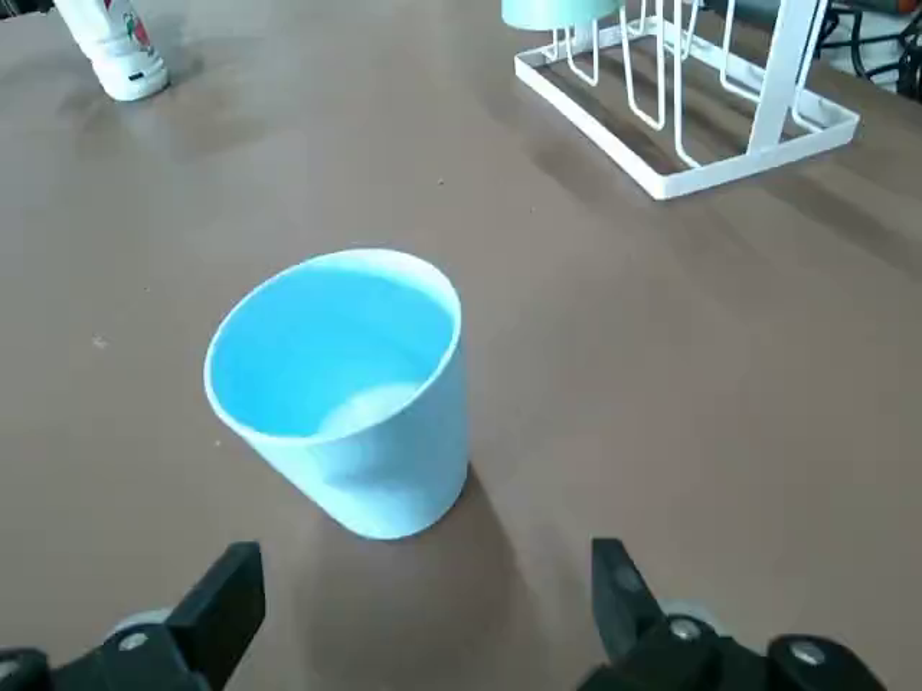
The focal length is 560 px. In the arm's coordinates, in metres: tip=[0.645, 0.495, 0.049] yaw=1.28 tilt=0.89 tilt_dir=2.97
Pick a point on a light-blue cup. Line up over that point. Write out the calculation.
Light-blue cup: pixel (334, 366)
Where the gripper would land: (457, 600)
Error right in the image ≈ -0.041 m
Error up in the image ≈ 0.074 m
Image right, in the arm's axes = (cos(yaw), sin(yaw)) = (cos(1.28), sin(1.28)) = (0.287, 0.958)
Image up, in the arm's axes = (-sin(yaw), cos(yaw)) = (-0.958, 0.287)
Move = error right · image right + error up · image up = -0.041 · (0.287, 0.958) + 0.074 · (-0.958, 0.287) = (-0.083, -0.018) m
Goal = tip + move = (0.645, 0.495) + (-0.083, -0.018) = (0.562, 0.477) m
Distance to move = √((-0.083)² + (-0.018)²) = 0.085 m
Lined up already (within 0.02 m)? 0.085 ≥ 0.02, so no
